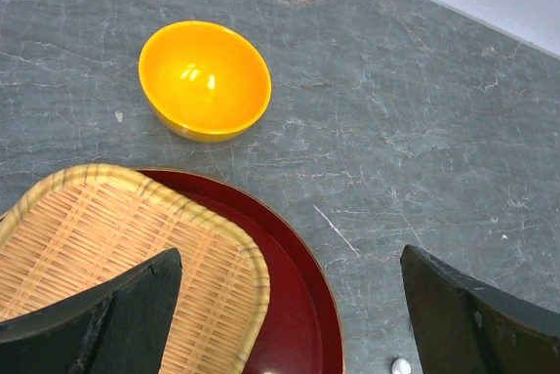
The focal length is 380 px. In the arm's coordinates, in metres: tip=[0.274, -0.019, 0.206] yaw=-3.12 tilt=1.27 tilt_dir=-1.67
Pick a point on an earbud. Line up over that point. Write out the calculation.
Earbud: pixel (401, 367)
Spot straight below the gripper: (219, 306)
Gap right in the image ≈ 0.175 m
Gap up in the image ≈ -0.049 m
Image right, in the arm's axes = (cos(yaw), sin(yaw)) = (cos(-3.12), sin(-3.12)) = (-1.000, -0.022)
Image up, in the arm's axes = (-sin(yaw), cos(yaw)) = (0.022, -1.000)
Move = gap right × image right + gap up × image up = 0.175 × (-1.000, -0.022) + (-0.049) × (0.022, -1.000) = (-0.176, 0.045) m
New position = tip + move = (0.274, -0.019) + (-0.176, 0.045) = (0.098, 0.026) m
Distance to move = √((-0.176)² + 0.045²) = 0.182 m
Lined up before moving (within 0.02 m)? 0.182 ≥ 0.02, so no
